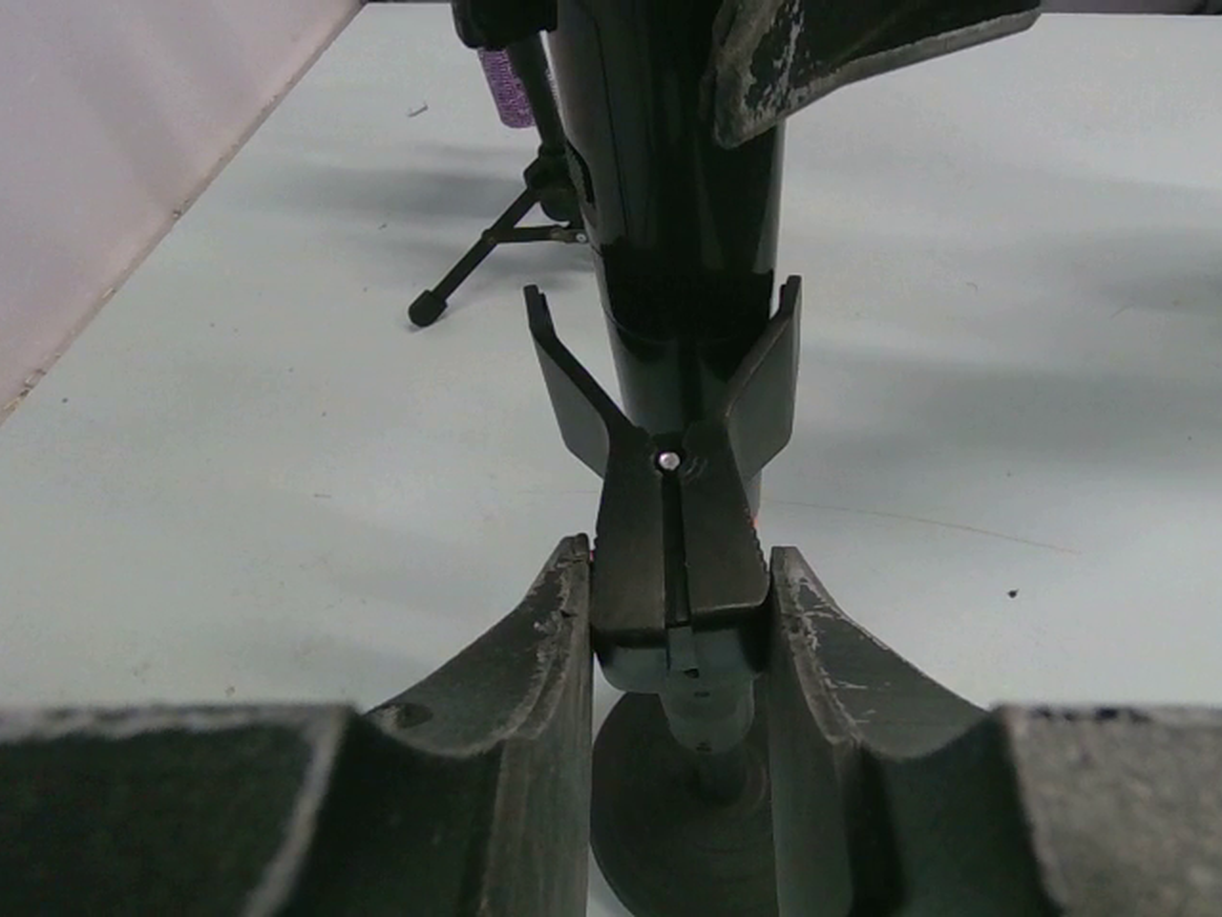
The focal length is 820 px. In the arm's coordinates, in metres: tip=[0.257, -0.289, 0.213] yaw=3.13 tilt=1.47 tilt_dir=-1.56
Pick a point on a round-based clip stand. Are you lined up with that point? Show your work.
Round-based clip stand: at (682, 841)
Spot straight below the gripper: (694, 564)
Error right in the image ≈ -0.035 m
Error up in the image ≈ -0.014 m
Image right, in the arm's axes = (cos(yaw), sin(yaw)) = (cos(3.13), sin(3.13)) = (-1.000, 0.012)
Image up, in the arm's axes = (-sin(yaw), cos(yaw)) = (-0.012, -1.000)
Move = error right × image right + error up × image up = -0.035 × (-1.000, 0.012) + (-0.014) × (-0.012, -1.000) = (0.035, 0.014) m
Target = tip + move = (0.257, -0.289) + (0.035, 0.014) = (0.292, -0.275) m
Length of the move = √(0.035² + 0.014²) = 0.038 m
Lined up (within 0.02 m)? 0.038 ≥ 0.02, so no
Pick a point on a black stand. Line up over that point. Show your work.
Black stand: at (547, 180)
Spot straight below the gripper: (694, 564)
Error right in the image ≈ -0.107 m
Error up in the image ≈ 0.312 m
Image right, in the arm's axes = (cos(yaw), sin(yaw)) = (cos(3.13), sin(3.13)) = (-1.000, 0.012)
Image up, in the arm's axes = (-sin(yaw), cos(yaw)) = (-0.012, -1.000)
Move = error right × image right + error up × image up = -0.107 × (-1.000, 0.012) + 0.312 × (-0.012, -1.000) = (0.103, -0.313) m
Target = tip + move = (0.257, -0.289) + (0.103, -0.313) = (0.360, -0.602) m
Length of the move = √(0.103² + (-0.313)²) = 0.330 m
Lined up to begin with (within 0.02 m)? 0.330 ≥ 0.02, so no
